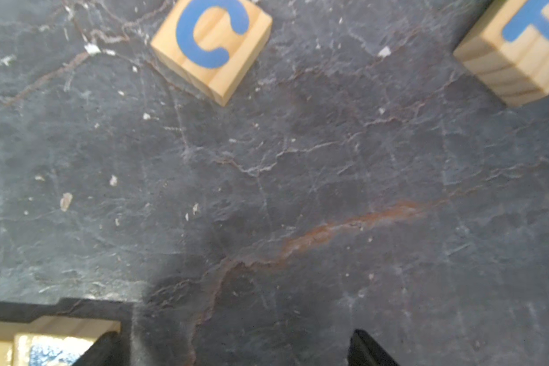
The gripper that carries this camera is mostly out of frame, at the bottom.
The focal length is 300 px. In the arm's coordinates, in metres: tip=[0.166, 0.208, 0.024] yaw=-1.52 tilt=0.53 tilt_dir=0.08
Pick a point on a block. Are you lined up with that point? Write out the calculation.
Block: pixel (209, 40)
Where the gripper would land: (239, 334)
Offset right in the picture ~ -0.009 m
Offset up in the picture ~ 0.097 m
Picture right, in the arm's axes = (cos(yaw), sin(yaw)) = (cos(-1.52), sin(-1.52)) = (0.051, -0.999)
Picture up, in the arm's axes = (-sin(yaw), cos(yaw)) = (0.999, 0.051)
Move = offset right * picture right + offset up * picture up = -0.009 * (0.051, -0.999) + 0.097 * (0.999, 0.051) = (0.096, 0.014) m
Target = tip + move = (0.166, 0.208) + (0.096, 0.014) = (0.262, 0.222) m
Length of the move = sqrt(0.096**2 + 0.014**2) = 0.097 m
Lined up (within 0.02 m)? 0.097 >= 0.02, so no
